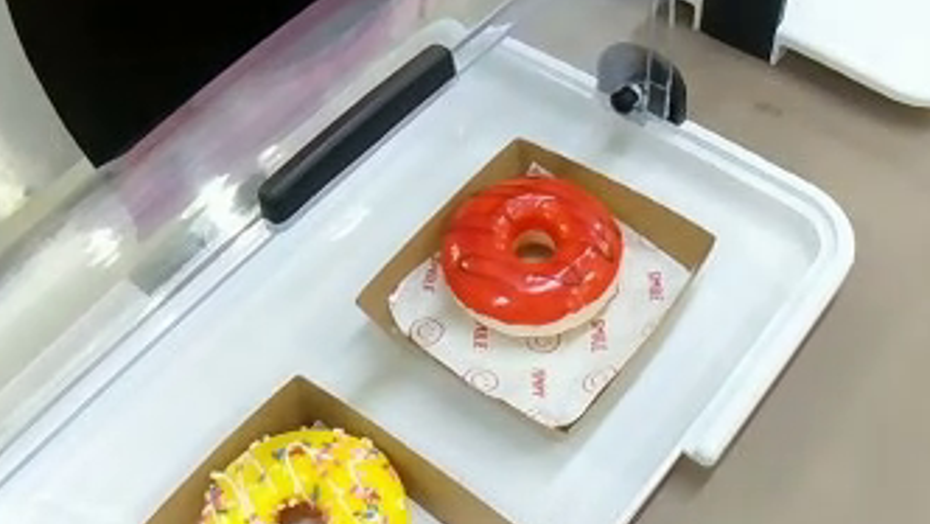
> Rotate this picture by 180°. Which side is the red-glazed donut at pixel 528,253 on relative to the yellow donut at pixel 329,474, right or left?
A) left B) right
A
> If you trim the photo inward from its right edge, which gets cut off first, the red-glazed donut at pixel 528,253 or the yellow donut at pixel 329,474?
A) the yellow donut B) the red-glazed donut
B
